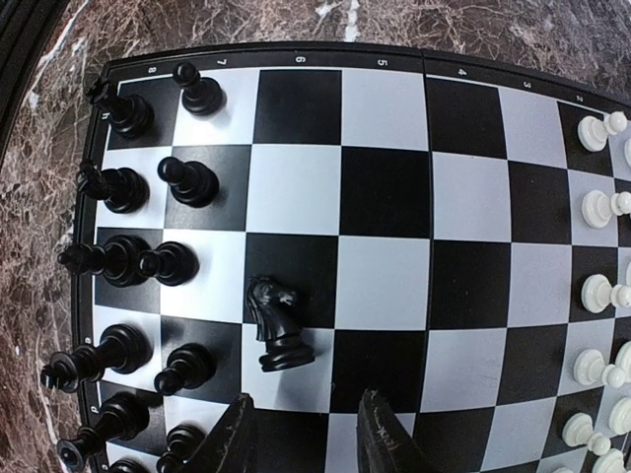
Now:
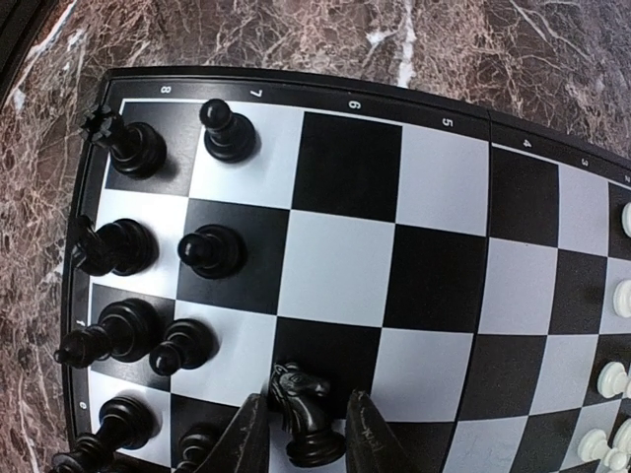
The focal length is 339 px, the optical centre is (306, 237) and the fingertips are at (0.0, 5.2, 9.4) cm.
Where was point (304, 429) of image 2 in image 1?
[274, 335]
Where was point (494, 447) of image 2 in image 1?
[475, 363]
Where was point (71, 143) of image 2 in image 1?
[80, 127]
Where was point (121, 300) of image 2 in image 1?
[120, 234]
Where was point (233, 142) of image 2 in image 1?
[201, 95]
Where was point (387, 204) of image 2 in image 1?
[333, 131]
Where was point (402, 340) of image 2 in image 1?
[360, 246]
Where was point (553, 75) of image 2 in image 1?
[496, 20]
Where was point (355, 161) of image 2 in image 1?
[303, 101]
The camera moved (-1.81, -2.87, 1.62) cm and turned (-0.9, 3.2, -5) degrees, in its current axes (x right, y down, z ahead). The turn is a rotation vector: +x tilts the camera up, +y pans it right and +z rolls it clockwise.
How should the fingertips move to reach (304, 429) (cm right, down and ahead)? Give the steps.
Same point in image 1: (274, 335)
Lens distortion: too large to triangulate
Estimated depth ≈ 8.8 cm
Right of the camera ≈ -0.1 cm
Down from the camera ≈ 5.6 cm
From the fingertips = (right, down, depth) − fingertips = (-0.1, 5.6, 8.8) − (0.0, 5.2, 9.4) = (-0.1, 0.4, -0.6) cm
Between the fingers? yes
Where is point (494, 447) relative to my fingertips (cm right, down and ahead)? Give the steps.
Same point in image 1: (475, 363)
Lens distortion: too large to triangulate
Estimated depth ≈ 9.5 cm
Right of the camera ≈ 7.0 cm
Down from the camera ≈ 7.8 cm
From the fingertips = (right, down, depth) − fingertips = (7.0, 7.8, 9.5) − (0.0, 5.2, 9.4) = (7.0, 2.6, 0.1) cm
Between the fingers? no
